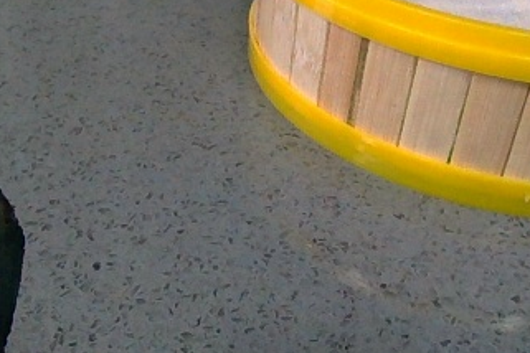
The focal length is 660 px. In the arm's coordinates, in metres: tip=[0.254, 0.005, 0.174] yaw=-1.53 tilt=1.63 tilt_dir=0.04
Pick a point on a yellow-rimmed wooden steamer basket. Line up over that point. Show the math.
Yellow-rimmed wooden steamer basket: pixel (481, 114)
Going straight down, the gripper lands: below the picture
Offset right in the picture ~ 0.069 m
Offset up in the picture ~ 0.100 m
Picture right, in the arm's axes = (cos(yaw), sin(yaw)) = (cos(-1.53), sin(-1.53)) = (0.041, -0.999)
Picture up, in the arm's axes = (-sin(yaw), cos(yaw)) = (0.999, 0.041)
Move = offset right * picture right + offset up * picture up = 0.069 * (0.041, -0.999) + 0.100 * (0.999, 0.041) = (0.103, -0.065) m
Goal = tip + move = (0.254, 0.005) + (0.103, -0.065) = (0.357, -0.060) m
Length of the move = sqrt(0.103**2 + (-0.065)**2) = 0.122 m
Lined up already (within 0.02 m)? 0.122 >= 0.02, so no
